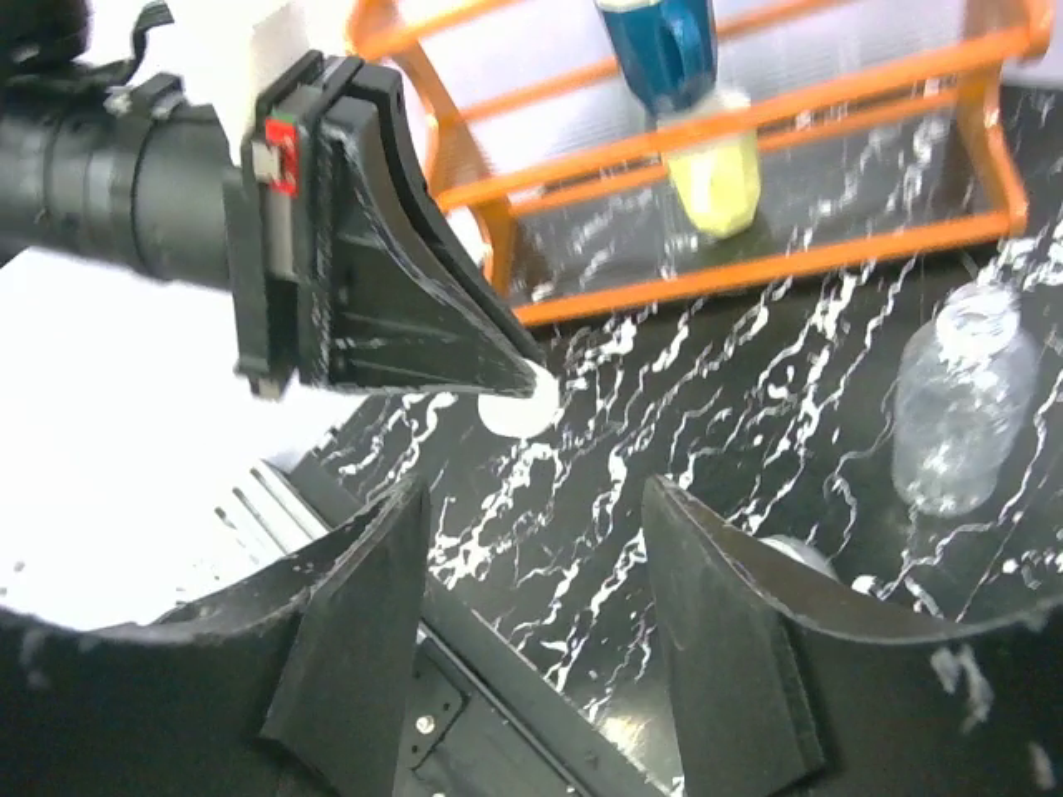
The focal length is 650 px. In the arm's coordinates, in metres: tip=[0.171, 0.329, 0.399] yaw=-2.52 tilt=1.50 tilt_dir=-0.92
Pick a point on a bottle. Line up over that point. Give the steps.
Bottle: pixel (969, 366)
Going straight down, the gripper lands at: (770, 740)
Error right in the image ~ 0.150 m
Error up in the image ~ 0.132 m
Image right, in the arm's axes = (cos(yaw), sin(yaw)) = (cos(-2.52), sin(-2.52)) = (-0.813, -0.582)
Image up, in the arm's axes = (-sin(yaw), cos(yaw)) = (0.582, -0.813)
Move = error right * image right + error up * image up = 0.150 * (-0.813, -0.582) + 0.132 * (0.582, -0.813) = (-0.045, -0.195) m
Target = tip + move = (0.171, 0.329) + (-0.045, -0.195) = (0.126, 0.134) m
Length of the move = sqrt((-0.045)**2 + (-0.195)**2) = 0.200 m
Already lined up (within 0.02 m)? 0.200 >= 0.02, so no
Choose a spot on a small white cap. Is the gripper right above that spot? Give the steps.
Small white cap: pixel (522, 419)
Going straight down, the gripper lands at: (770, 740)
Error right in the image ~ -0.036 m
Error up in the image ~ 0.072 m
Image right, in the arm's axes = (cos(yaw), sin(yaw)) = (cos(-2.52), sin(-2.52)) = (-0.813, -0.582)
Image up, in the arm's axes = (-sin(yaw), cos(yaw)) = (0.582, -0.813)
Move = error right * image right + error up * image up = -0.036 * (-0.813, -0.582) + 0.072 * (0.582, -0.813) = (0.071, -0.038) m
Target = tip + move = (0.171, 0.329) + (0.071, -0.038) = (0.242, 0.291) m
Length of the move = sqrt(0.071**2 + (-0.038)**2) = 0.081 m
Lined up (within 0.02 m)? 0.081 >= 0.02, so no
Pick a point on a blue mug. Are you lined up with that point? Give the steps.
Blue mug: pixel (661, 37)
Going straight down, the gripper lands at: (770, 740)
Error right in the image ~ 0.048 m (measured parallel to the ground, though from here the point appears left of the landing spot)
Error up in the image ~ 0.415 m
Image right, in the arm's axes = (cos(yaw), sin(yaw)) = (cos(-2.52), sin(-2.52)) = (-0.813, -0.582)
Image up, in the arm's axes = (-sin(yaw), cos(yaw)) = (0.582, -0.813)
Move = error right * image right + error up * image up = 0.048 * (-0.813, -0.582) + 0.415 * (0.582, -0.813) = (0.203, -0.365) m
Target = tip + move = (0.171, 0.329) + (0.203, -0.365) = (0.374, -0.036) m
Length of the move = sqrt(0.203**2 + (-0.365)**2) = 0.418 m
Lined up (within 0.02 m)? 0.418 >= 0.02, so no
